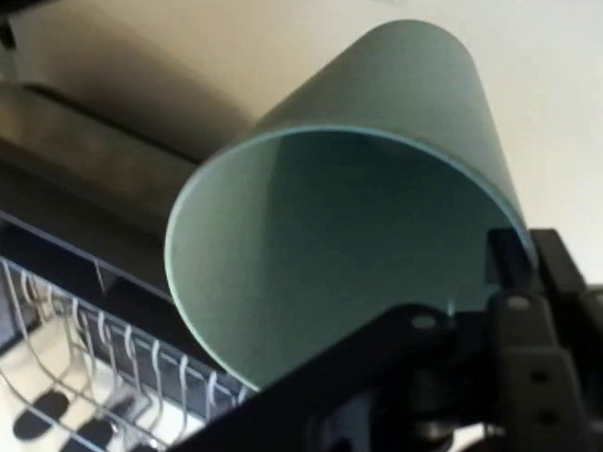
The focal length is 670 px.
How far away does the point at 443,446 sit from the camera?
0.406ft

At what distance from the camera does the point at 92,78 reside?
1.896 ft

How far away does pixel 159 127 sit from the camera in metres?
0.566

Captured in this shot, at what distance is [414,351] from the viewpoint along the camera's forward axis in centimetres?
11.1

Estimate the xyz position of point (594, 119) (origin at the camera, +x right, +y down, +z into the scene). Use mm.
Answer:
(162, -59, 353)

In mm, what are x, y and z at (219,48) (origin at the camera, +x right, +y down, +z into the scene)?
(-56, -125, 480)

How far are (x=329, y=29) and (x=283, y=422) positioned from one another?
1.168ft

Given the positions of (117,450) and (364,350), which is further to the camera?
(117,450)

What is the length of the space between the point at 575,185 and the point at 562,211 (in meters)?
0.021

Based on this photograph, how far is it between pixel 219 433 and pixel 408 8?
1.085 feet

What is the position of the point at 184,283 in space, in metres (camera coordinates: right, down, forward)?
(-0.030, 0.015, 0.185)

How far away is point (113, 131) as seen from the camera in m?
0.514

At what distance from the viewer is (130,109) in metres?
0.574

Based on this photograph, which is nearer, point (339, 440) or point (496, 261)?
point (339, 440)

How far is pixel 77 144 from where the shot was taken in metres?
0.498

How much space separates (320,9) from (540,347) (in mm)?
349

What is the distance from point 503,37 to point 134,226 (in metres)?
0.250

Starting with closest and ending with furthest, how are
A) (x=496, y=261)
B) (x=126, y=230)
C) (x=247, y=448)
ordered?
(x=247, y=448) < (x=496, y=261) < (x=126, y=230)

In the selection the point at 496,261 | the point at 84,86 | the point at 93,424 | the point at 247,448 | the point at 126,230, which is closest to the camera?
the point at 247,448

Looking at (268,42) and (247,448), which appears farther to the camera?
(268,42)

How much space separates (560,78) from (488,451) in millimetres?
307

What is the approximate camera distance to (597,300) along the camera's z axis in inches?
4.80

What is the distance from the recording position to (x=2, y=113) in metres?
0.514
